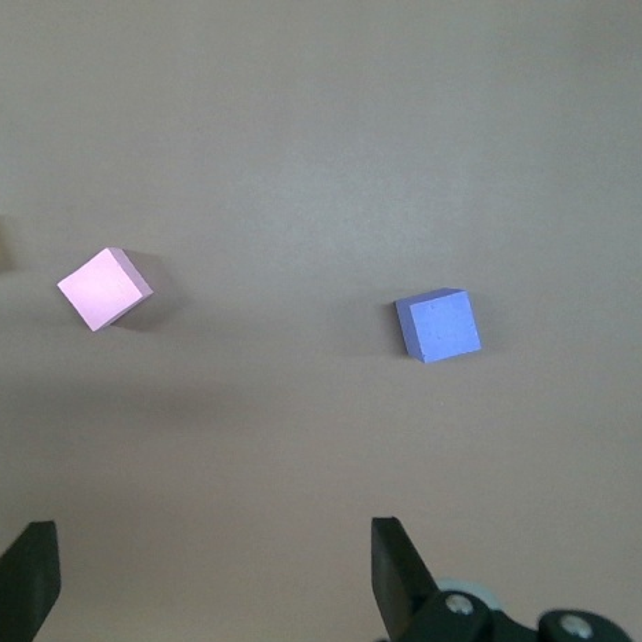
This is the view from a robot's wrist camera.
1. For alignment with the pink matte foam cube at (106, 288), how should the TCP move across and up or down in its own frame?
Aligning the claw with the pink matte foam cube at (106, 288) in gripper coordinates takes 0.128 m to the left and 0.061 m up.
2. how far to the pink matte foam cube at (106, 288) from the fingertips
Around 0.393 m to the pink matte foam cube at (106, 288).
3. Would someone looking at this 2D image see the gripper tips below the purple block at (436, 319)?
Yes.
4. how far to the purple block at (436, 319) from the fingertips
Around 0.414 m to the purple block at (436, 319).
